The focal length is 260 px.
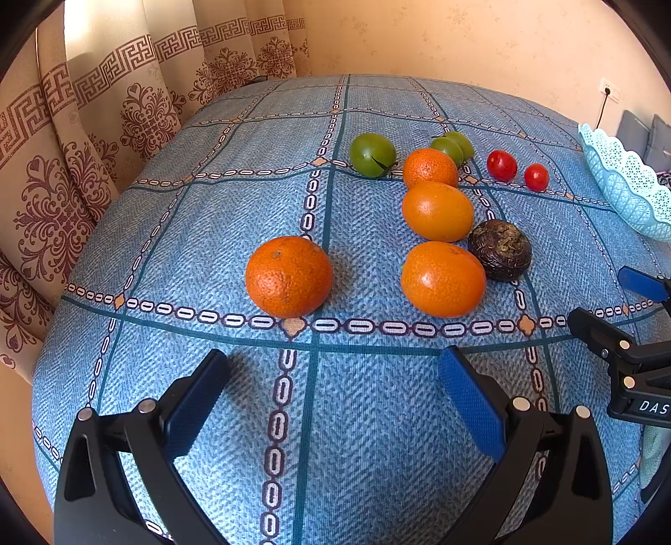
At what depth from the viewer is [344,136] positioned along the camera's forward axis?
21.5cm

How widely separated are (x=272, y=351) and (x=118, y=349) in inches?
4.13

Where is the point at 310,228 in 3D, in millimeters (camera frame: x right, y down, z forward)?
(-13, -29, 153)

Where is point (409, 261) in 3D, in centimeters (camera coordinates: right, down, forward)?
(3.5, -0.7, 11.3)

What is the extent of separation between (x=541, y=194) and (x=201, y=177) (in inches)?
12.33

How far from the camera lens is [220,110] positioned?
1.005 ft

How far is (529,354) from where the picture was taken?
0.103m

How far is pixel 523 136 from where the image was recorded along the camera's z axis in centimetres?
23.6

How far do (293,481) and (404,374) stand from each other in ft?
0.221

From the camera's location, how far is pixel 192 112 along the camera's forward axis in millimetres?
360

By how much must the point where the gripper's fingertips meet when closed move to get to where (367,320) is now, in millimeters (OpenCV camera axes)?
(17, -14, -11)

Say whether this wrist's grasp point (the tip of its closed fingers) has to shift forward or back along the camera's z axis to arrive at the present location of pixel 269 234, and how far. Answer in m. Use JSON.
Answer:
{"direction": "forward", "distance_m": 0.024}

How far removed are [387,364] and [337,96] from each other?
340mm

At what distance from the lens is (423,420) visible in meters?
0.092

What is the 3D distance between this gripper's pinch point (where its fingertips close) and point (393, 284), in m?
0.044

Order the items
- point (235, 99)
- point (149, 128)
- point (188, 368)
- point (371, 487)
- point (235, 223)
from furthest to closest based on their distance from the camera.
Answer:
point (235, 99), point (149, 128), point (235, 223), point (188, 368), point (371, 487)

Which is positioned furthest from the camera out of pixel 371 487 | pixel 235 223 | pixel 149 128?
pixel 149 128

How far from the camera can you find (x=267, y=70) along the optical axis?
554mm

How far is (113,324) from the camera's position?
0.123 m

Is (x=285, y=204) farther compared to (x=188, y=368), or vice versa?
(x=285, y=204)

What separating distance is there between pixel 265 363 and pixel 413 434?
0.073m

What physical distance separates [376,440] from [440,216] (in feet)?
0.376

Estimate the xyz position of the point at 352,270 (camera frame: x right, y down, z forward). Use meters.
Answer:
(0.010, -0.003, 0.136)

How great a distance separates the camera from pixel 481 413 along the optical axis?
0.212 ft

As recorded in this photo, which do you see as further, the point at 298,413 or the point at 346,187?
the point at 346,187

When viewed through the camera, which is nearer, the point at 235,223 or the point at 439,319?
the point at 439,319

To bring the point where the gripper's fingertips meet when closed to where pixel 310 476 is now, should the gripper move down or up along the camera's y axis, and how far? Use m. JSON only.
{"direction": "down", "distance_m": 0.045}
